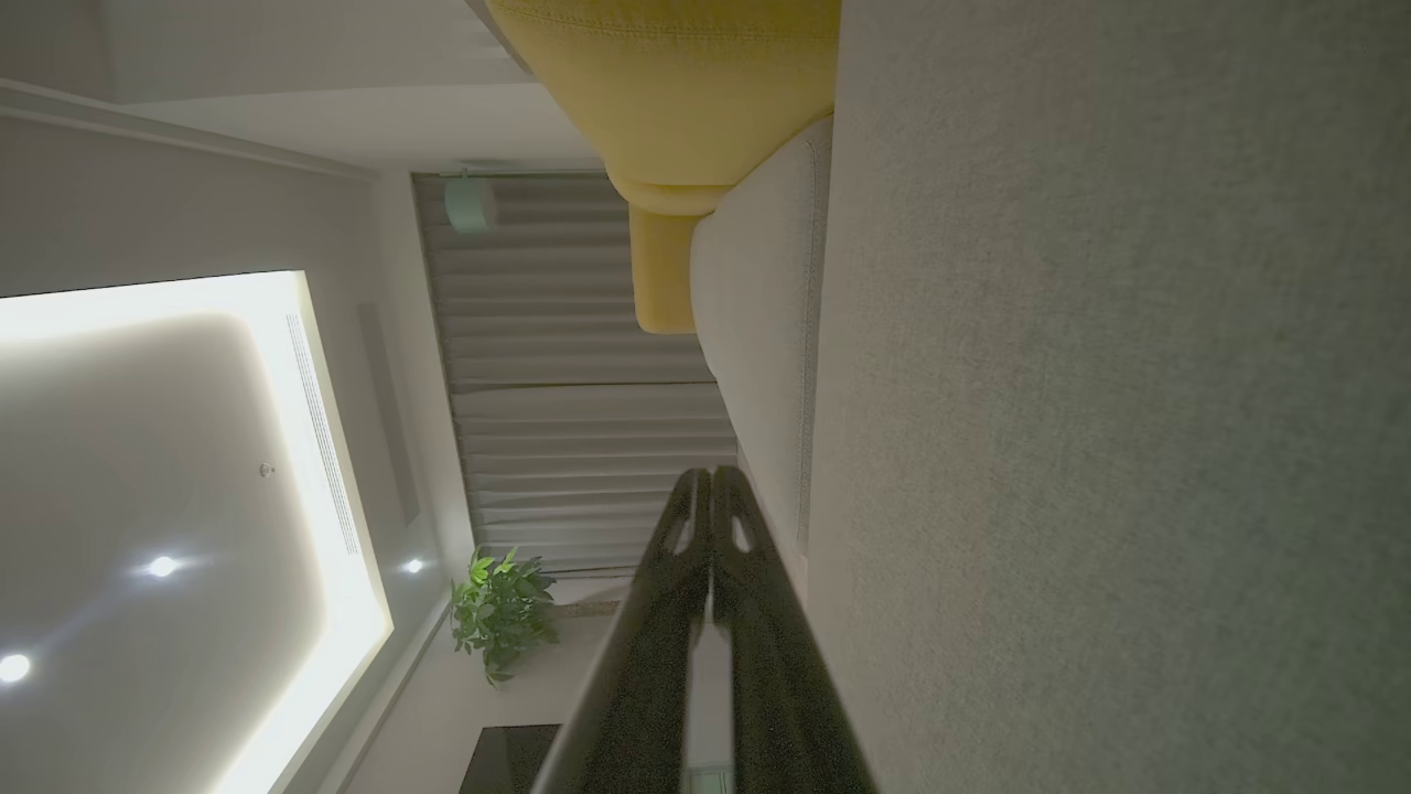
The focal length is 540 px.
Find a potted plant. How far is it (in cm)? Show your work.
Pixel: (503, 611)
Edges: (501, 559), (503, 681)
Apparent size = √((503 − 501)² + (681 − 559)²) = 122 px
Actual size ≈ 77.7 cm
Depth = focal length × actual size / apparent size = 540 × 77.7 / 122 = 343.9 cm
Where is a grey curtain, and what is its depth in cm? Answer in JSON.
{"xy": [573, 363], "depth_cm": 390.8}
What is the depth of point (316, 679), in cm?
283.9
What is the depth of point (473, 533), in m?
4.323
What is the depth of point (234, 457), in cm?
240.8
